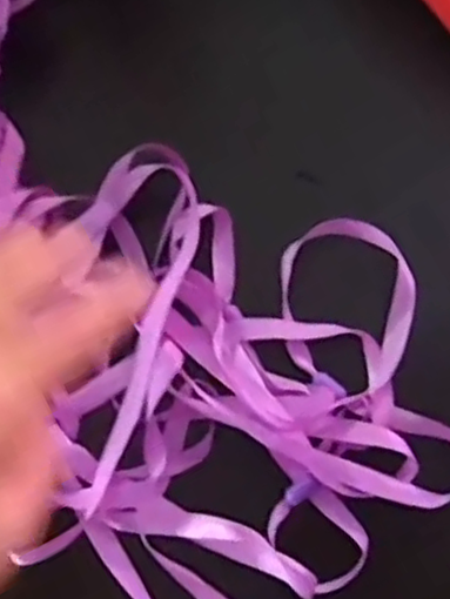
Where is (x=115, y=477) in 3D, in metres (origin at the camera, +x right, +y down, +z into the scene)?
(-0.046, 0.076, 0.349)

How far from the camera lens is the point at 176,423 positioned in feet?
1.179

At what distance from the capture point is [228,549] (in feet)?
1.112

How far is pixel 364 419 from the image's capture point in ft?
1.132

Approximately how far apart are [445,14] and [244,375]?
194 millimetres

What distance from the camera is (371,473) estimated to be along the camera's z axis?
0.338 m

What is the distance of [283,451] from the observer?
337 millimetres

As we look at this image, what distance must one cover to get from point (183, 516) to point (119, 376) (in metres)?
0.066

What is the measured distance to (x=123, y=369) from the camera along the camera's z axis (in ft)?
1.171

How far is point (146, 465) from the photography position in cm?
35.2

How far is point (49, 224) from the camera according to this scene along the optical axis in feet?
1.240

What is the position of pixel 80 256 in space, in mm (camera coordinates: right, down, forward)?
(-63, -19, 366)

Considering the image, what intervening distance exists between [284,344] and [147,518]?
9.5cm

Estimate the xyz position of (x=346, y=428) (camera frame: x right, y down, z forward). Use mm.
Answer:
(52, 55, 344)

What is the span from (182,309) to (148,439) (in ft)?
0.198

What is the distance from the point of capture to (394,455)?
1.121 feet
